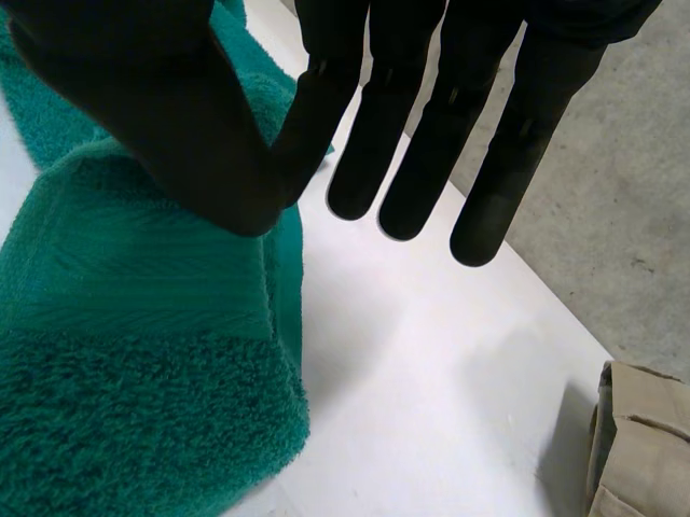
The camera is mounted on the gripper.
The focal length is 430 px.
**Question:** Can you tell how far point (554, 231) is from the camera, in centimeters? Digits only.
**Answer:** 58.2

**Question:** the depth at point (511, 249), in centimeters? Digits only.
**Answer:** 57.5

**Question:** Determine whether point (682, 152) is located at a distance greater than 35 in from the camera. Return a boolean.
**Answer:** False

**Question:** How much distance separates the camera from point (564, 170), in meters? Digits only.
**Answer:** 0.566

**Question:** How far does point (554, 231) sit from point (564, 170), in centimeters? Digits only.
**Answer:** 8.2

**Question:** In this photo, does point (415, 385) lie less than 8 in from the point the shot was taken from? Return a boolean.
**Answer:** False

